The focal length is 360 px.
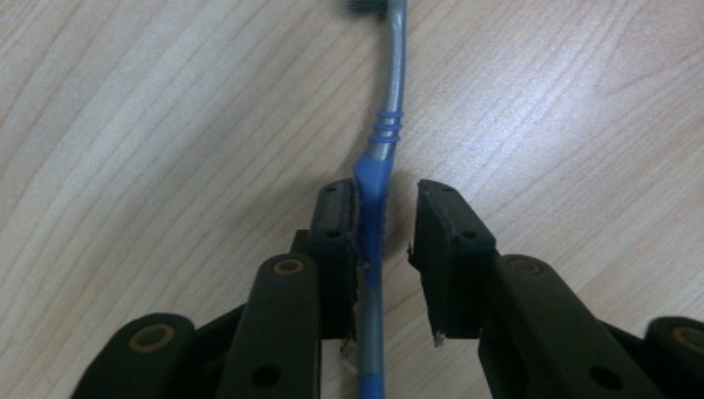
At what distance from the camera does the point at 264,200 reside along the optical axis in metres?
0.11

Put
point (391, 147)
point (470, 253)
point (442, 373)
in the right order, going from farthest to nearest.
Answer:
point (442, 373)
point (391, 147)
point (470, 253)

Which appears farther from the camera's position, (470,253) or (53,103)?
(53,103)

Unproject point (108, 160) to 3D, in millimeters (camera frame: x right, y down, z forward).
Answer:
(-74, -12, 109)

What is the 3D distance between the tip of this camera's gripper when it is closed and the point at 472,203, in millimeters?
30

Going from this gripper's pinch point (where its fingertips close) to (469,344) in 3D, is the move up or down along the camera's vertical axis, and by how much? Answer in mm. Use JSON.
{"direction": "down", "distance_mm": 43}

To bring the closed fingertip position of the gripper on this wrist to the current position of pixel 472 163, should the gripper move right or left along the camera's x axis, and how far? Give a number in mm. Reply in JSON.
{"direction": "right", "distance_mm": 28}

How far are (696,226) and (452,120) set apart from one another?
0.301 feet

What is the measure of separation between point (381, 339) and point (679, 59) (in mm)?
124

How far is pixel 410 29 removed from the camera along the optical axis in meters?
0.10

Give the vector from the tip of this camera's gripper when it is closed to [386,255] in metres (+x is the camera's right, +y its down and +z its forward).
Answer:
(0.002, 0.011, 0.005)

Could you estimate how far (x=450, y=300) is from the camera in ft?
0.25

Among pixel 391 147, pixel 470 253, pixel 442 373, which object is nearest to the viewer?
pixel 470 253

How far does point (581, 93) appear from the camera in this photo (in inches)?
4.36

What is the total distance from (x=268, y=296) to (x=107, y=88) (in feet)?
0.28

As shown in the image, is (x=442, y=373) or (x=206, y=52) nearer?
(x=206, y=52)

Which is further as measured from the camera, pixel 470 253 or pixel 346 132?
pixel 346 132

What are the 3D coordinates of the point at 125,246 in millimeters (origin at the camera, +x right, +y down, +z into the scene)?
(-72, 15, 114)

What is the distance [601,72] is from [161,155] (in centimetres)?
13.7

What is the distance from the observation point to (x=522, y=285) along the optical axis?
0.07m

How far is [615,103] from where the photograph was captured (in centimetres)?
11.2

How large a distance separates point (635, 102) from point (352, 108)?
0.09 meters

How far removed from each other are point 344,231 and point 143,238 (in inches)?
3.02

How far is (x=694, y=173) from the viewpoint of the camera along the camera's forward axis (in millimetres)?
117

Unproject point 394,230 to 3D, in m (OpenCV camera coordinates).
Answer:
(0.014, 0.010, 0.116)

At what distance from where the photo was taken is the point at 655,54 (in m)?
0.11

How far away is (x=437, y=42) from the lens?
10.6 centimetres
